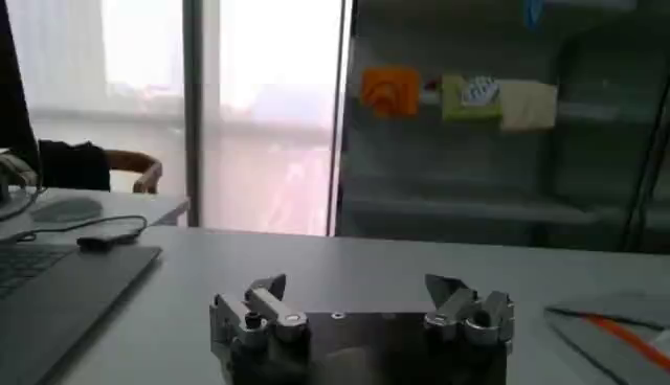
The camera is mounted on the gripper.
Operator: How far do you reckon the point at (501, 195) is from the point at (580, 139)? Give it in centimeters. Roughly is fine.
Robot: 36 centimeters
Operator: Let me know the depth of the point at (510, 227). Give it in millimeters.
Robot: 1559 millimeters
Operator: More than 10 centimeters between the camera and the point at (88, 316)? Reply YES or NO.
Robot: YES
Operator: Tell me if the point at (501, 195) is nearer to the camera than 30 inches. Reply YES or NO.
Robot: NO
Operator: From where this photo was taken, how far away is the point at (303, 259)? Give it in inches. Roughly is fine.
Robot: 20 inches
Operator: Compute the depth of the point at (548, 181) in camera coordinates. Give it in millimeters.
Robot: 1483 millimeters
